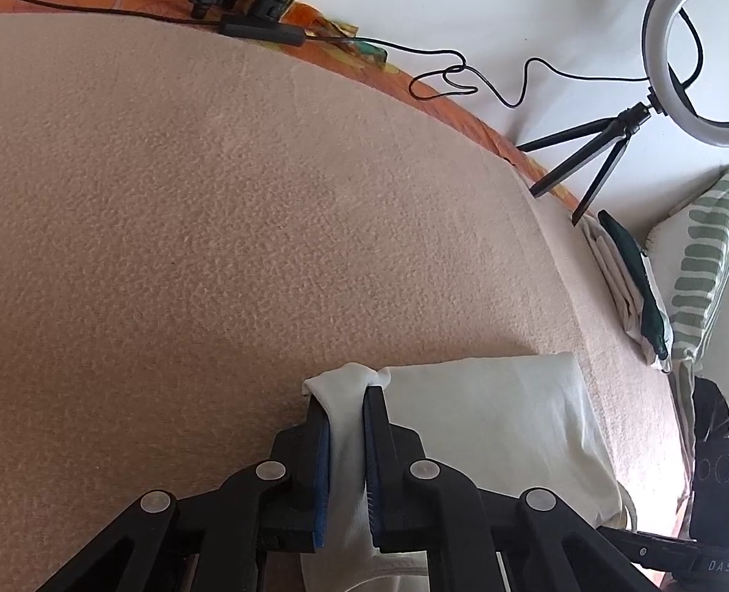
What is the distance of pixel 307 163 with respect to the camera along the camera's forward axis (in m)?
0.186

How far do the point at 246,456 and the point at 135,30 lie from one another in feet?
0.837

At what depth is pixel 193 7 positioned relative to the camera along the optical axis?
20.0 cm

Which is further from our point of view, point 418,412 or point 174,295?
point 418,412

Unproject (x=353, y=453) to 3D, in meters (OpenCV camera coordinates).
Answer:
(-0.003, 0.044, 0.100)

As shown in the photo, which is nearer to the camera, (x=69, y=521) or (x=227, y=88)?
(x=69, y=521)

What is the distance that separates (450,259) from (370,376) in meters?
0.118

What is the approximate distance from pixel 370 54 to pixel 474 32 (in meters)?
0.127

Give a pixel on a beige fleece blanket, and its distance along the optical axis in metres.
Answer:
(171,231), 0.125 metres

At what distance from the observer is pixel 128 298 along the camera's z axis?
10.5cm

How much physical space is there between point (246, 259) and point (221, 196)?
0.032 m

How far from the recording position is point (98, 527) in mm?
68

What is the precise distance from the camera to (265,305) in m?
0.135

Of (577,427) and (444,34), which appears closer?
(577,427)

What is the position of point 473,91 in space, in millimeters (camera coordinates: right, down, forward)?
(136, -249, 397)

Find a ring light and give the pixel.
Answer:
(721, 60)

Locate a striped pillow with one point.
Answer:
(703, 262)

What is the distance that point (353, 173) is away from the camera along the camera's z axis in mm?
205

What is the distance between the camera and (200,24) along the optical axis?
203 mm

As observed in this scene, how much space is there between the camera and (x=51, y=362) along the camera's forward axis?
0.081 m
